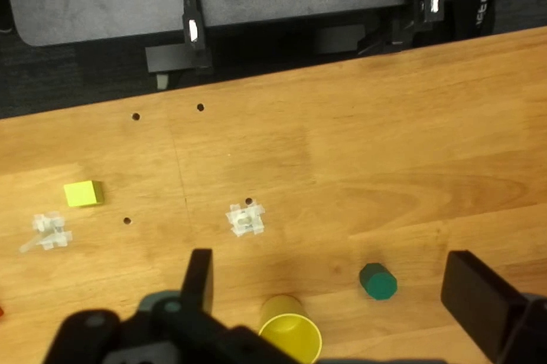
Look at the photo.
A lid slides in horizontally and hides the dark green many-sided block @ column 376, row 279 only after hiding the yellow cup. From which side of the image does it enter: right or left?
Left
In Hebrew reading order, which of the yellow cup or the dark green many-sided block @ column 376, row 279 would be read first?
The dark green many-sided block
